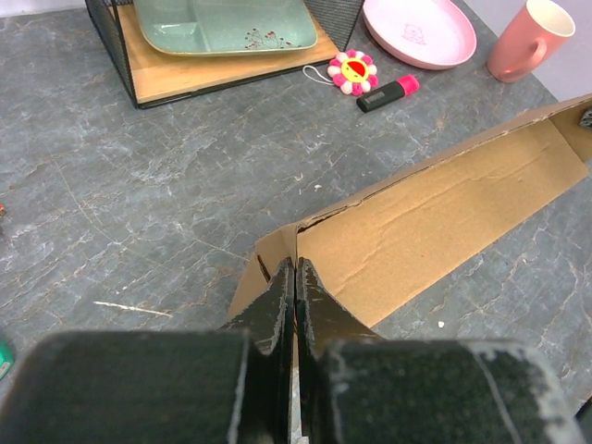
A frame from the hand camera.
When the gripper slides sideways to push the flower charm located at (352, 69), which side of the gripper leads, right or left, from the camera's view?

right

Suppose a toy car drives from the box located at (401, 233) straight to the photo's left side. Does it have to cross the middle of the photo?

yes

When packing items in order from the camera's right side to its left side, would the gripper be packed after the flower charm?

yes

